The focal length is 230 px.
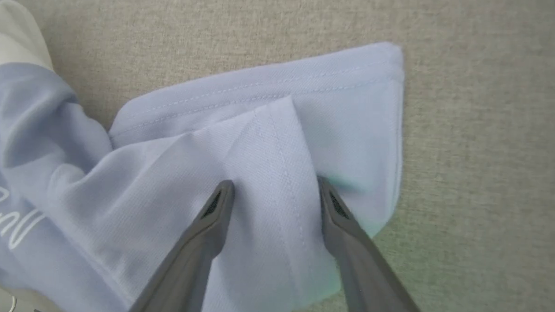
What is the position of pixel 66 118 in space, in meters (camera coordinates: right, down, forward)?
(-0.115, -0.020, 0.120)

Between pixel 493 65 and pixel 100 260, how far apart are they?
19.2 centimetres

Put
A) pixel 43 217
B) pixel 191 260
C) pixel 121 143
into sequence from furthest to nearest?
pixel 121 143 > pixel 43 217 > pixel 191 260

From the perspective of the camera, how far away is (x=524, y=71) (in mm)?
97

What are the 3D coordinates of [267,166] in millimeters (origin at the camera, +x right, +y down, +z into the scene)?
(-4, 5, 101)

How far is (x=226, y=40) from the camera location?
129 mm

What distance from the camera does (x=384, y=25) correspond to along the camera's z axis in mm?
112

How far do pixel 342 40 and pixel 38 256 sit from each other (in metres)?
0.175

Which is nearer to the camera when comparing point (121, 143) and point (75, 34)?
point (121, 143)

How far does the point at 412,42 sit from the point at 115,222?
158mm

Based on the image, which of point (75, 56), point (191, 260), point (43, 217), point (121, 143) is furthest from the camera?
point (75, 56)

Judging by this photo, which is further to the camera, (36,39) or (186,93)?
(36,39)

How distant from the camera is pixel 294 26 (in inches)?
4.79

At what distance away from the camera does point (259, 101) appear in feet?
0.378

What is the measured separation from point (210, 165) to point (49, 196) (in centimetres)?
7.2

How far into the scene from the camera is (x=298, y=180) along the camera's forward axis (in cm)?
9.7

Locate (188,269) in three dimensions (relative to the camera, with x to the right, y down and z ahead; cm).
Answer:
(-2.5, 3.2, 6.4)

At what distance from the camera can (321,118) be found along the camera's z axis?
0.109 meters

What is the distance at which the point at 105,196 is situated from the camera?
100 mm

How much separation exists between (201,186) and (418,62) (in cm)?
11.8

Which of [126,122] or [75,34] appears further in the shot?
[75,34]

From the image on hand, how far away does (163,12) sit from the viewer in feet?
0.470

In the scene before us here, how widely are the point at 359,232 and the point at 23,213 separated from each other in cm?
14.6
